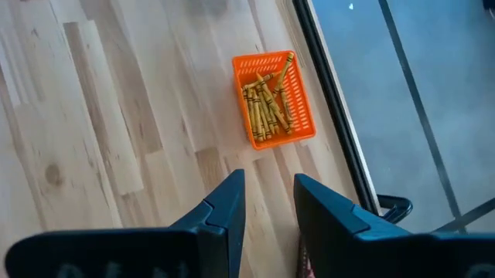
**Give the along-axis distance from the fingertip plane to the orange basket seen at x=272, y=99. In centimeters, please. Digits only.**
34.9

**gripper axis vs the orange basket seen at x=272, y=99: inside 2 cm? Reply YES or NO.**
NO.

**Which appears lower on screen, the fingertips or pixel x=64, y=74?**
The fingertips.

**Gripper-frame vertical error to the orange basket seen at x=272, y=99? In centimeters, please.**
3.4 down

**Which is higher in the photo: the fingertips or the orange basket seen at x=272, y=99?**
The orange basket seen at x=272, y=99.

